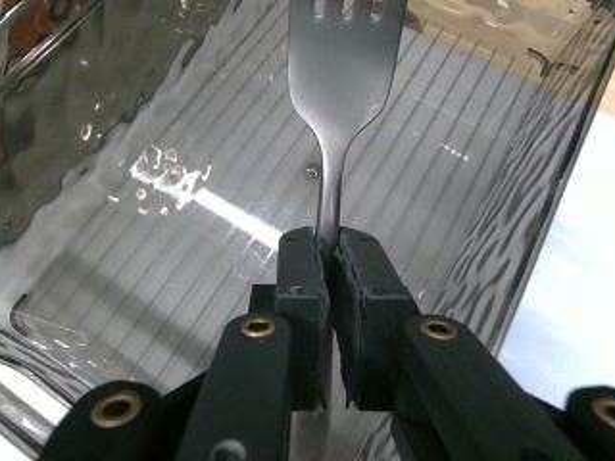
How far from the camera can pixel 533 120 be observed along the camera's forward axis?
7.88 inches

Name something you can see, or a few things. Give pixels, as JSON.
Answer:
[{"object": "steel fork", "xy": [344, 77]}]

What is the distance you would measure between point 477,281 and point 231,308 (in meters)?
0.096

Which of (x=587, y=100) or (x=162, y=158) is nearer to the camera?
(x=587, y=100)

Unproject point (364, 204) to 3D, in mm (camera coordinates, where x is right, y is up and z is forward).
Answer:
(26, 12, 197)

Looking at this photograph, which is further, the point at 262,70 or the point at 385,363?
the point at 262,70

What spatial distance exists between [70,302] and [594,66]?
219 mm

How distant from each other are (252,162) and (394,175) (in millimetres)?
69

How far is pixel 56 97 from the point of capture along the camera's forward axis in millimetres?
158

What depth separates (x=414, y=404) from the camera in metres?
0.068

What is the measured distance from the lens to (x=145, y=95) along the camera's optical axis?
0.664 ft

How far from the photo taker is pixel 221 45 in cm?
22.2

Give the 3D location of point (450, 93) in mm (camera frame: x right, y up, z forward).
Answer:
(74, 72, 222)

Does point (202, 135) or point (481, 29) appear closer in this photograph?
point (202, 135)

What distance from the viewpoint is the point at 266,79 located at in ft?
0.716

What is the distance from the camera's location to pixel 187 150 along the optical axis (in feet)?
0.655

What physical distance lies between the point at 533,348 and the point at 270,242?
11.8cm

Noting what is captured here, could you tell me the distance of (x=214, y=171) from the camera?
19.7 centimetres
